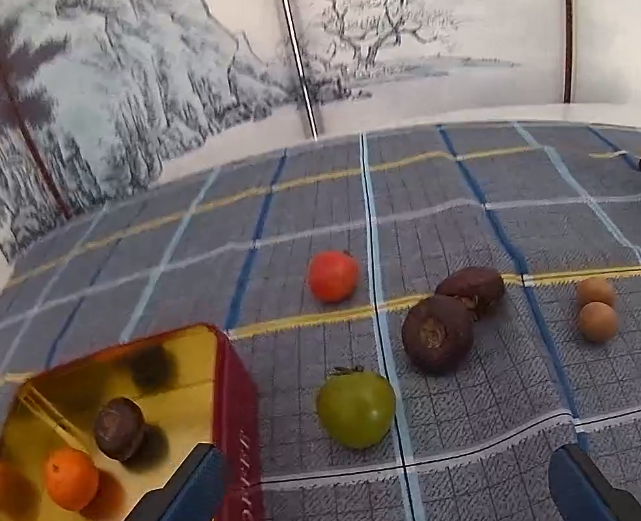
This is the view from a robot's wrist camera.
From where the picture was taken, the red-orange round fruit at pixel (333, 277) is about 26 cm away.
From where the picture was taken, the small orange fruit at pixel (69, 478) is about 17 cm away.
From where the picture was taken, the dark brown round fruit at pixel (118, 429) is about 20 cm away.
